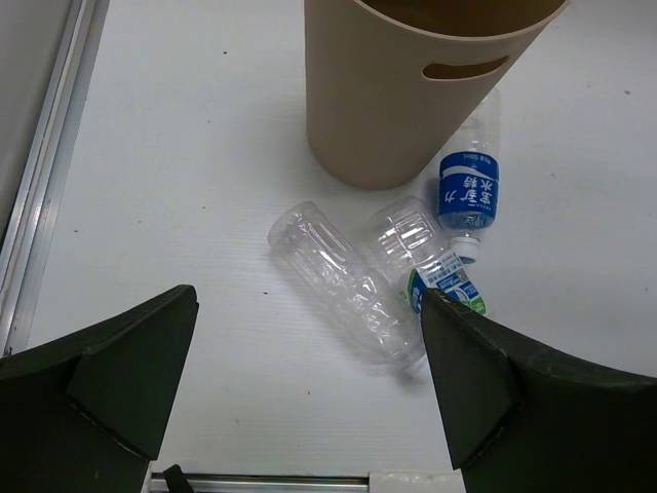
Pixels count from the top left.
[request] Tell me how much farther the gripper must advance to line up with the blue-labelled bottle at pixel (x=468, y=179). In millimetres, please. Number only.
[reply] 243
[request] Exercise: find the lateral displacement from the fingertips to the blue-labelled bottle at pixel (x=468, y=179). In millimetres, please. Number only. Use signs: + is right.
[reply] 158
